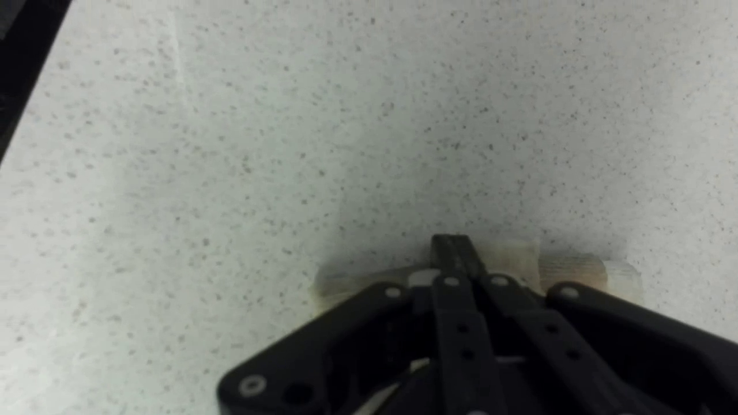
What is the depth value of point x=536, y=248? Point x=536, y=248 sits about 20.4 cm away.
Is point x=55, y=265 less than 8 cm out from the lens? no
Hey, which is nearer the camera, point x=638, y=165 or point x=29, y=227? Point x=29, y=227 is nearer the lens.
